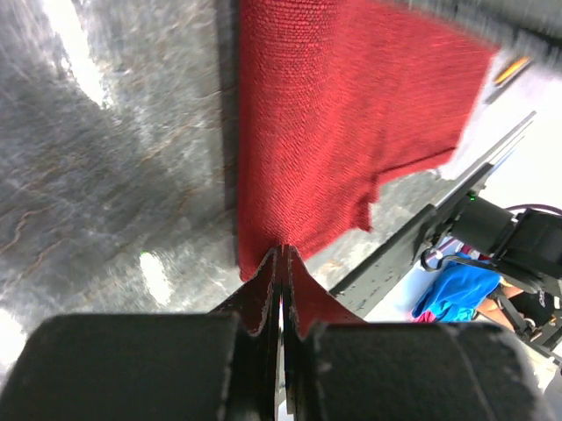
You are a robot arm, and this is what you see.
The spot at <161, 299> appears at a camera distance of 5.1 in.
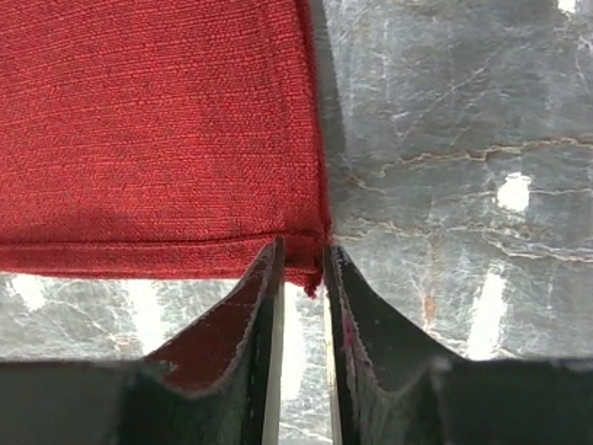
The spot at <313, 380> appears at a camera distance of 8.1 in.
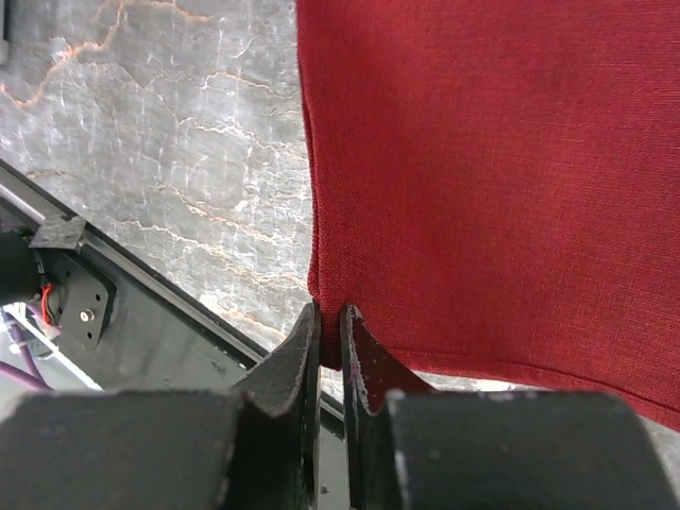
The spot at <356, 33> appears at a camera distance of 8.2 in.
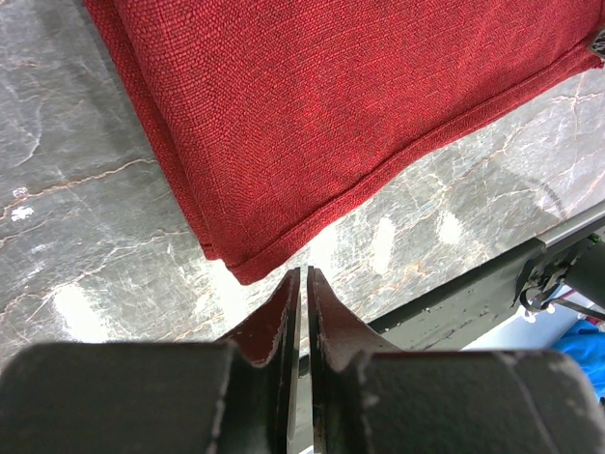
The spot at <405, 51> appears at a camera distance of 6.1 in.
